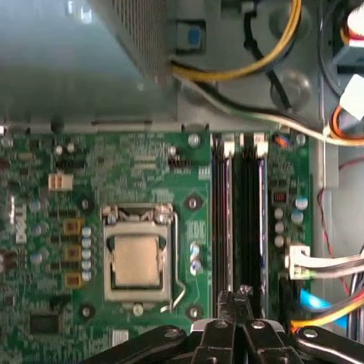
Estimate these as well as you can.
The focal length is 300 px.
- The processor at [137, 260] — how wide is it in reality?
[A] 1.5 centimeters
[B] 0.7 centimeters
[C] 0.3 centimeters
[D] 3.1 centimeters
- D
